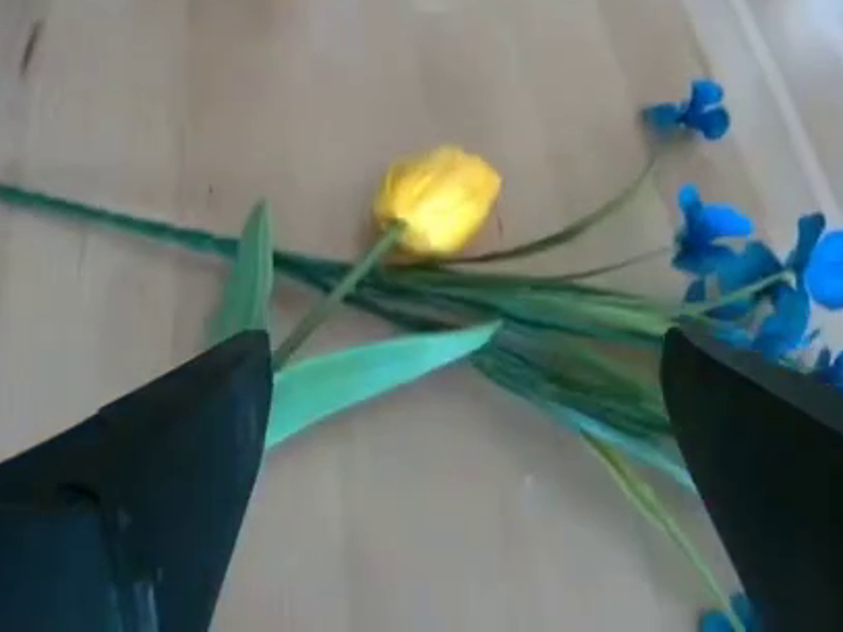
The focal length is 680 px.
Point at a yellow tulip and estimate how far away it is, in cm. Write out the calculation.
Position in the image: (442, 187)
Edge pixels: (386, 175), (482, 223)
Size in pixels = √((482 - 386)² + (223 - 175)²) = 107 px
Real size ≈ 3.4 cm
Depth = focal length · real size / size in pixels = 680 · 3.4 / 107 = 21.6 cm
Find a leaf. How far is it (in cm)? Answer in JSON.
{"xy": [326, 384], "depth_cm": 17.6}
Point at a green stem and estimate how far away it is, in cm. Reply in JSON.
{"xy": [307, 324], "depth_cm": 19.1}
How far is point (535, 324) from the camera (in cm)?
20.9
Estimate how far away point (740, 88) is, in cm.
31.7
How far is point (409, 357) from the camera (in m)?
0.182
